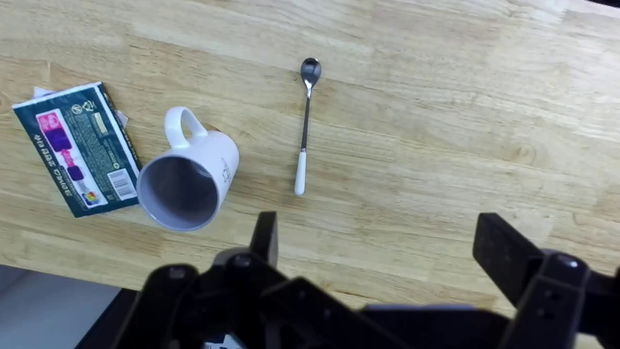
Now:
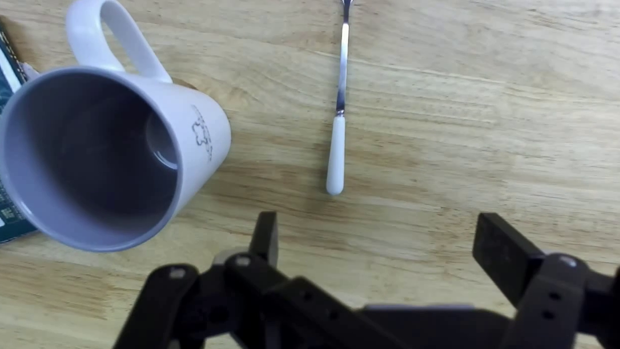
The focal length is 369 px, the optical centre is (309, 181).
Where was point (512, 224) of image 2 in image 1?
[402, 216]
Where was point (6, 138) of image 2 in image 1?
[142, 181]
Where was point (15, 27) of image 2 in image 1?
[112, 90]
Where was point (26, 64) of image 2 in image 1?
[119, 111]
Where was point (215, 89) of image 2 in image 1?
[230, 131]
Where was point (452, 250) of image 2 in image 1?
[368, 228]
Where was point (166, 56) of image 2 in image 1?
[202, 110]
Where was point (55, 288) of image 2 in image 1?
[131, 238]
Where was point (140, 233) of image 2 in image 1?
[199, 223]
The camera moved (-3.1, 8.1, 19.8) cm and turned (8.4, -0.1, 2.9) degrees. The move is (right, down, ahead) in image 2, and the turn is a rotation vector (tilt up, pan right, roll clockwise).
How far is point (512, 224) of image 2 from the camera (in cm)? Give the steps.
In image 1: (402, 216)
Lens distortion: small
Without the rotation = (402, 216) rotated by (-8.4, 0.1, -2.9) degrees = (408, 267)
Parallax in x = 408 - 512 = -104 px
Pixels from centre = 408 - 309 = 99 px
Depth = (focal length × move right - pixels from centre × move ahead) / parallax = (369 × (-3.1) - 99 × 19.8) / (-104) = (-1143.9 - 1960.2) / (-104) = -3104.1 / (-104) = 29.8 cm
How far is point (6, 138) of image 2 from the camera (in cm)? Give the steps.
In image 1: (142, 181)
Lens distortion: small
Without the rotation = (142, 181) rotated by (-8.4, 0.1, -2.9) degrees = (142, 244)
Parallax in x = 142 - 6 = 136 px
Pixels from centre = 142 - 309 = -167 px
Depth = (focal length × move right - pixels from centre × move ahead) / parallax = (369 × (-3.1) - (-167) × 19.8) / 136 = (-1143.9 - (-3306.6)) / 136 = 2162.7 / 136 = 15.9 cm
